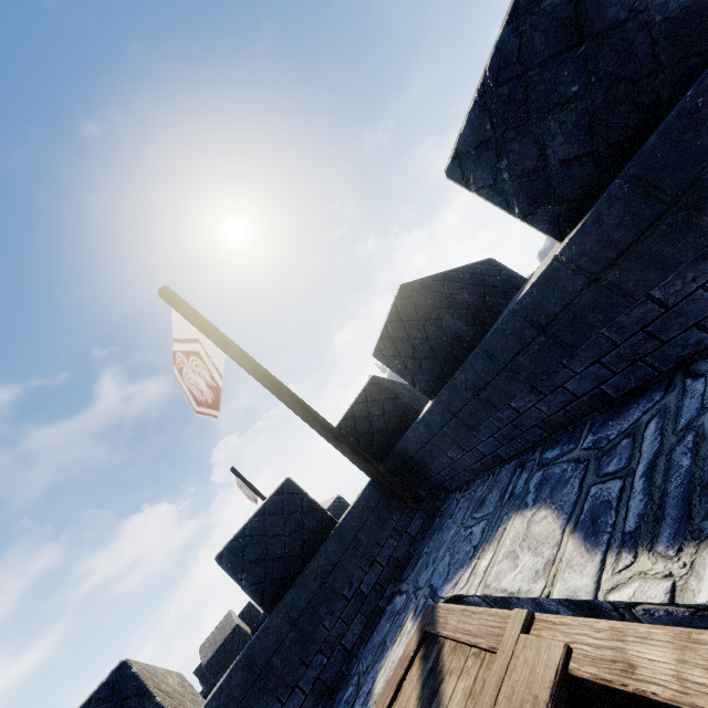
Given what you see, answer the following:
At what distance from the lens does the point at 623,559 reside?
1607mm

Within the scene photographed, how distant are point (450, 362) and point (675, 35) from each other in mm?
2719

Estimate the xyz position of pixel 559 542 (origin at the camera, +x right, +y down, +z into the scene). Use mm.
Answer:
(1223, 1124, 2109)

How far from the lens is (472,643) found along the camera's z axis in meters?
2.13

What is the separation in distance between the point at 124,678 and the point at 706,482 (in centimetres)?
543

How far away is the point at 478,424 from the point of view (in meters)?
3.71

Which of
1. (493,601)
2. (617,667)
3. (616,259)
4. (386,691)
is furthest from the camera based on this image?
(386,691)

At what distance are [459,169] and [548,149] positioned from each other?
578 millimetres

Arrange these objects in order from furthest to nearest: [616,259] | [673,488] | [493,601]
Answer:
[493,601] > [616,259] > [673,488]

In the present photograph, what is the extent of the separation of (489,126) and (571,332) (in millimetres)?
1464

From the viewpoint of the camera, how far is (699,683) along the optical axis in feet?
3.34

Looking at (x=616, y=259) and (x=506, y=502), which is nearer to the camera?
(x=616, y=259)

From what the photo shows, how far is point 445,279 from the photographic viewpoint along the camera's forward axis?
12.3 feet

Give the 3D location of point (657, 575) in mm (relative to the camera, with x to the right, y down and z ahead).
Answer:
(1204, 879, 1403)

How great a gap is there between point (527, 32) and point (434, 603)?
4088 mm

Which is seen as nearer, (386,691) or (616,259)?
(616,259)

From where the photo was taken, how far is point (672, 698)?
1055 millimetres

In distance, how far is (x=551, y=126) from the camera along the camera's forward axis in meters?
2.06

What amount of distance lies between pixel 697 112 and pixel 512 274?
250 cm

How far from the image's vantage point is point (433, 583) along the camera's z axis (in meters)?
3.44

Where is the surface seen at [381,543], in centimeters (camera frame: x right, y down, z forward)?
(36, 251, 469)

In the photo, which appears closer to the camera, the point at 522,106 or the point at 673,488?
the point at 673,488

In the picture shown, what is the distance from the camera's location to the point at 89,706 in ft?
11.9
